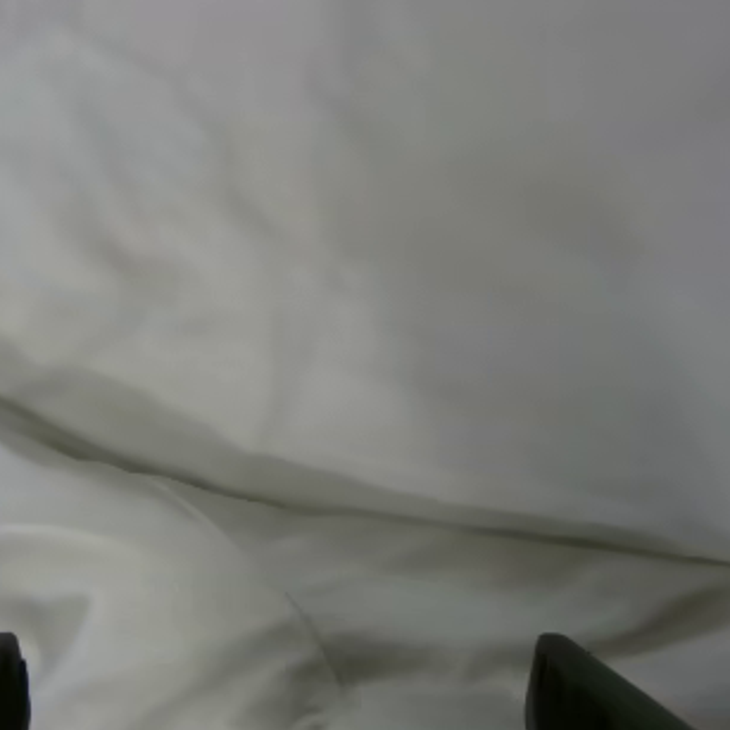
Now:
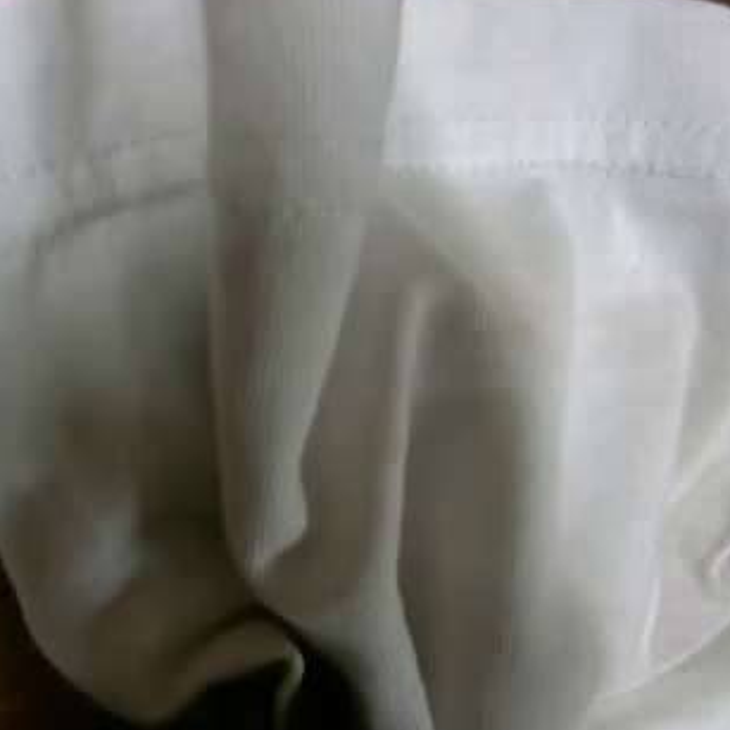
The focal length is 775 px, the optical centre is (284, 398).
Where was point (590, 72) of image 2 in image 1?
out of view
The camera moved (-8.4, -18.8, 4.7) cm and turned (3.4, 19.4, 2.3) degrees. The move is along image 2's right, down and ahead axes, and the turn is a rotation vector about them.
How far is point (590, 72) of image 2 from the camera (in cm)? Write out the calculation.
Same point in image 1: out of view, so can't triangulate
Estimated depth ≈ 10.4 cm
